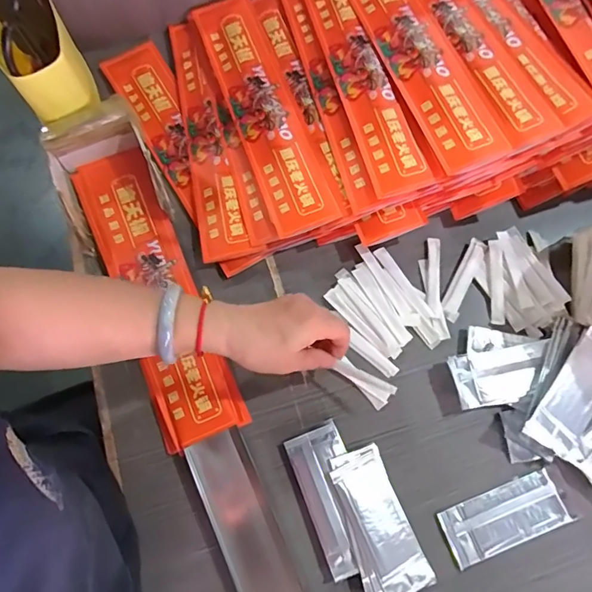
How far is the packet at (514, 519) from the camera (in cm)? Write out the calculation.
Endpoints: (448, 544), (559, 494)
Real size ≈ 11.1 cm
Apparent size = √((559 - 448)² + (544 - 494)²) = 122 px
Focal length ≈ 470 px
Depth = focal length × real size / apparent size = 470 × 11.1 / 122 = 42.8 cm
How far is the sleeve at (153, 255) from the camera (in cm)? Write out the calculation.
Endpoints: (110, 156), (210, 436)
Real size ≈ 31.6 cm
Apparent size = √((210 - 110)² + (436 - 156)²) = 297 px
Depth = focal length × real size / apparent size = 470 × 31.6 / 297 = 50.0 cm
